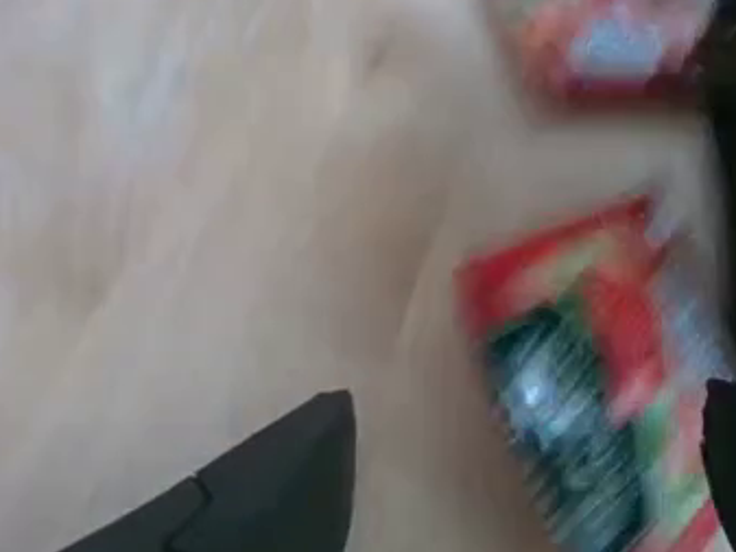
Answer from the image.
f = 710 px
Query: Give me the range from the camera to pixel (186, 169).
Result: About 13.6 centimeters.
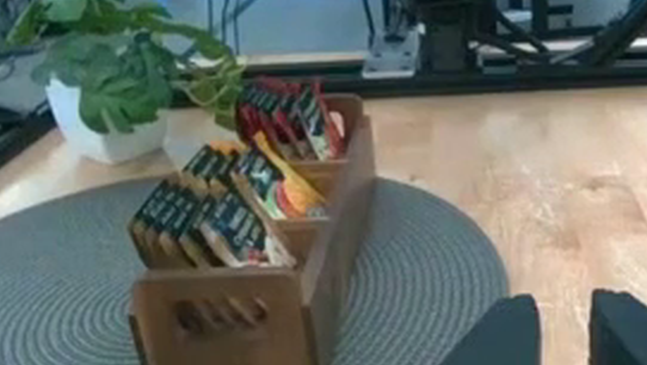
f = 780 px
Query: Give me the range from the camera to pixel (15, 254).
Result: About 54.7 centimeters.
